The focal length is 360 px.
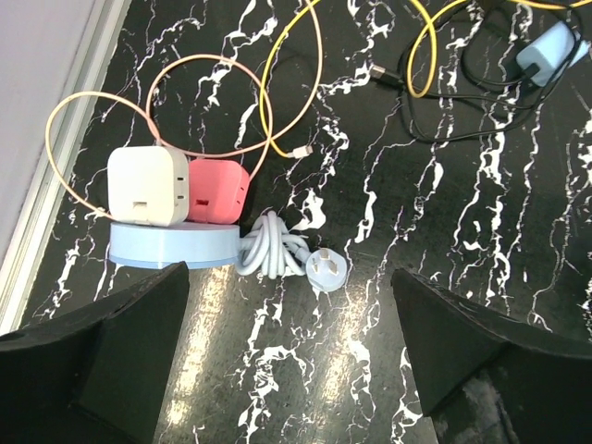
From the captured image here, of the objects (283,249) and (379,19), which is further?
(379,19)

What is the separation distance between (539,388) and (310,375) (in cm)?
30.6

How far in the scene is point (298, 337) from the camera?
1.136 ft

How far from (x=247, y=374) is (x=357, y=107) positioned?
28.2 centimetres

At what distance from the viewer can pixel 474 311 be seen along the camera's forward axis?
0.315ft

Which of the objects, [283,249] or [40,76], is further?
[40,76]

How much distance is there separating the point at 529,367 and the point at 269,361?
306mm

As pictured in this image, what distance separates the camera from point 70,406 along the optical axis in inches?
2.72

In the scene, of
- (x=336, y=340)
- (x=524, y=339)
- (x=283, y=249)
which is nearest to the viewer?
(x=524, y=339)

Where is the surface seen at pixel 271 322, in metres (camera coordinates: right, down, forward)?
(-0.025, 0.093, 0.346)

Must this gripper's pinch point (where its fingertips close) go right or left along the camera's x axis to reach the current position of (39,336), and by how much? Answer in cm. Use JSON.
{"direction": "left", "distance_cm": 5.0}

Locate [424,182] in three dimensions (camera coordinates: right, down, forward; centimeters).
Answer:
(12.6, -4.3, 35.8)

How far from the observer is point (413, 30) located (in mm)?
367

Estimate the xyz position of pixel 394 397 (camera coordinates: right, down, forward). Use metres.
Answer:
(0.094, 0.166, 0.345)

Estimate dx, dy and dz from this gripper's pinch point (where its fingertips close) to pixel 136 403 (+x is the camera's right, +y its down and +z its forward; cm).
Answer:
(-4.2, 3.0, -5.1)

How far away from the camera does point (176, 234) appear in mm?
253

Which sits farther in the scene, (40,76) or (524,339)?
(40,76)

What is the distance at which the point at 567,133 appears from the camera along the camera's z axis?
0.366 metres

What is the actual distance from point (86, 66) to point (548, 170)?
18.87 inches

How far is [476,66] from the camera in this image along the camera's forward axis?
1.204 ft

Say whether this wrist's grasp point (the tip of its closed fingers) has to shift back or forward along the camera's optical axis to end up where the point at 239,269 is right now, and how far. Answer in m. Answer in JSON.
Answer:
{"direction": "forward", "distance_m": 0.162}

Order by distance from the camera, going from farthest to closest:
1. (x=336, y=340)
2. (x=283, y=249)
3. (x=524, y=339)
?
1. (x=336, y=340)
2. (x=283, y=249)
3. (x=524, y=339)

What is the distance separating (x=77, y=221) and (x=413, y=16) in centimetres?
39.5

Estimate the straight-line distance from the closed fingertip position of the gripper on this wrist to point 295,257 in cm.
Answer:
19.2

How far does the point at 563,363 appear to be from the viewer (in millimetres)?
56

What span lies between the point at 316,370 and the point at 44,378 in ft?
1.020

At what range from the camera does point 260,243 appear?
0.299m
